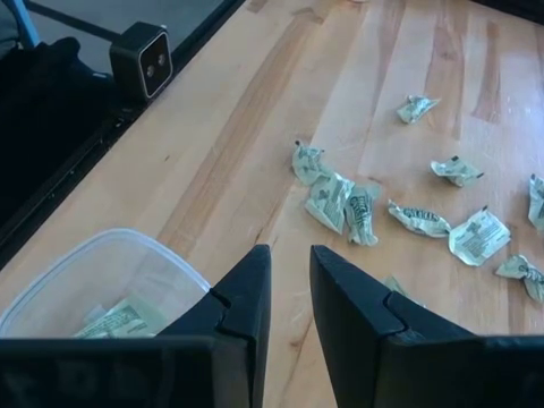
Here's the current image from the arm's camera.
Which has the larger distance to the camera, the point at (538, 144) or the point at (423, 256)? Reply in plain English.
Given the point at (538, 144) and the point at (423, 256), the farther one from the lens is the point at (538, 144).
Who's farther from the camera here, the point at (83, 336) or the point at (229, 158)? Reply in plain English.
Of the pair the point at (83, 336) and the point at (229, 158), the one farther out is the point at (229, 158).
How far back from the lens is the point at (416, 227)? No need to be exact. Reply in plain English.
The point at (416, 227) has a depth from the camera of 28 cm.
Could you check if the point at (357, 246) is closer to the camera than 40 cm? Write 1 for yes and 0 for no.
1
In this picture, how far from the camera is the point at (190, 166)? No need to be exact. Reply in plain English.
The point at (190, 166) sits 29 cm from the camera.
